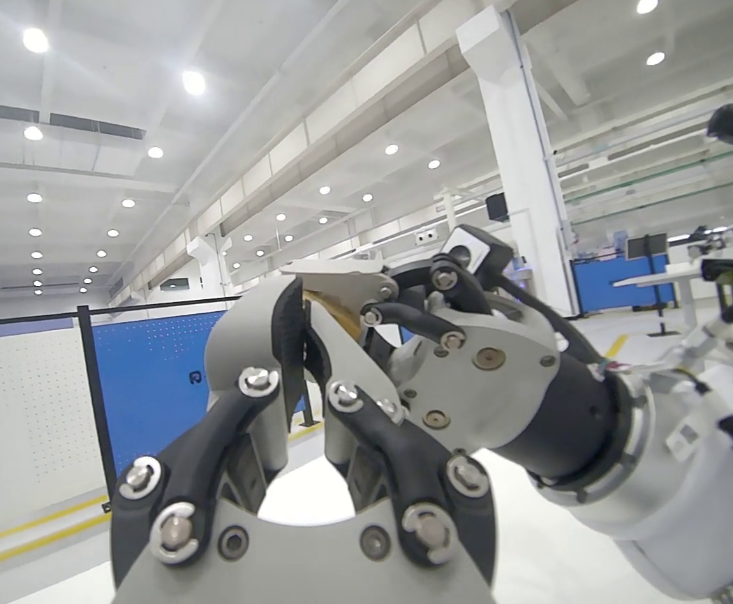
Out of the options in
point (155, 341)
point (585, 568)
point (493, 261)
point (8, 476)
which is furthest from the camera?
point (155, 341)

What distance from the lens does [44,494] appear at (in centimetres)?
139.8

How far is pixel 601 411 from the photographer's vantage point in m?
0.142

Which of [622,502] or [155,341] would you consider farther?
[155,341]

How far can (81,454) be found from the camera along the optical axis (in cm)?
155.0

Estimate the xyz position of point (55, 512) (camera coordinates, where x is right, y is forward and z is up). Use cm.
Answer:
(-161.1, 141.8, -111.2)

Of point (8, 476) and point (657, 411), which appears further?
point (8, 476)

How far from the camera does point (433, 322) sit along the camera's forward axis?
0.135 m

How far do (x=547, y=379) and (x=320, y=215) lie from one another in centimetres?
750.8

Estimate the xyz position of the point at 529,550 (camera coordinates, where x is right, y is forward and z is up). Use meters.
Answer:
(0.171, 0.355, -0.259)

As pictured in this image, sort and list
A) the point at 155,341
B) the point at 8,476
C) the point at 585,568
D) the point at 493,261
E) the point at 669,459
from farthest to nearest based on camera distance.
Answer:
the point at 155,341
the point at 8,476
the point at 585,568
the point at 493,261
the point at 669,459

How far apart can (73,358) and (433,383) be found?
2.202 metres

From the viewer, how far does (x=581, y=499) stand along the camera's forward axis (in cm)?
14.5

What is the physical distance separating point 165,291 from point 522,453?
806.1 cm

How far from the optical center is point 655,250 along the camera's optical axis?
3938 millimetres

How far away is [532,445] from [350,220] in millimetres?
7527

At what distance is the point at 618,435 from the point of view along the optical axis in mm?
138

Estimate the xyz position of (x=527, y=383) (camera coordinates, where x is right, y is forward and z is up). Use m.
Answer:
(0.062, 0.138, -0.032)

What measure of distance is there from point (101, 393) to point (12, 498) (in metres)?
0.642

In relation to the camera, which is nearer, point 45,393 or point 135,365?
point 45,393

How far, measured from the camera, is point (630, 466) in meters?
0.133

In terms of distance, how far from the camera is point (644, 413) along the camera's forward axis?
137 millimetres

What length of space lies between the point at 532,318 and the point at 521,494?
1.360 ft
